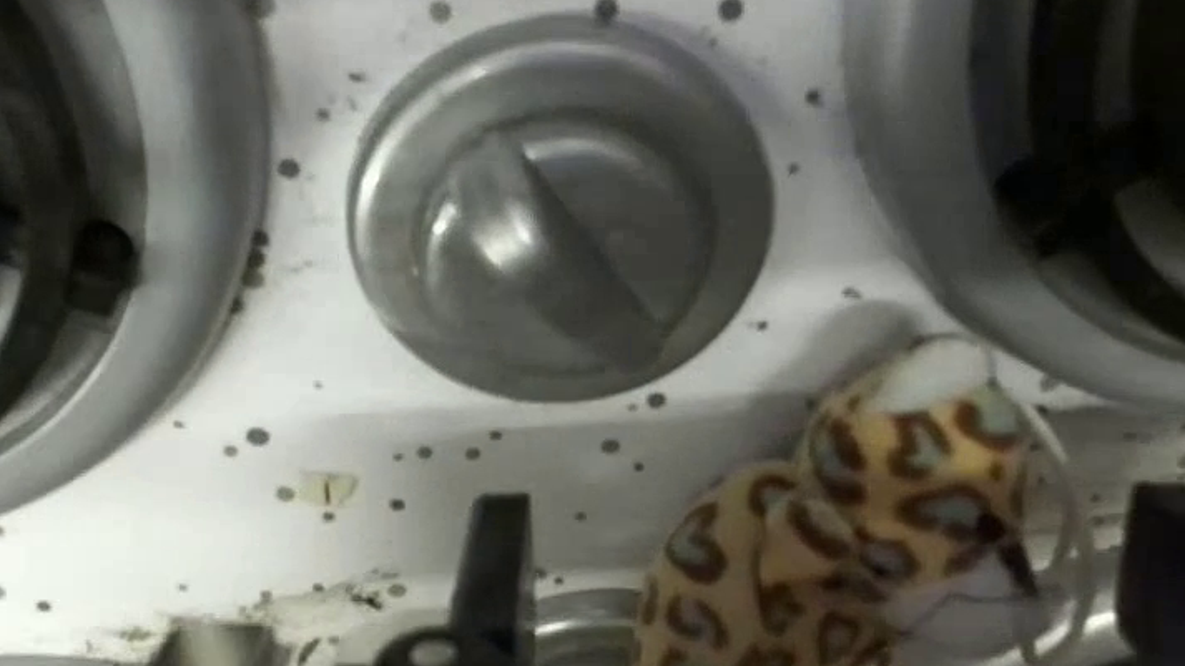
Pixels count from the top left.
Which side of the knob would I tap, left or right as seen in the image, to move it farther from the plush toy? Right.
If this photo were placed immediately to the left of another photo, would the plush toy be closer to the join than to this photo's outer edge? Yes.
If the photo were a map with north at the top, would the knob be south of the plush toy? No.
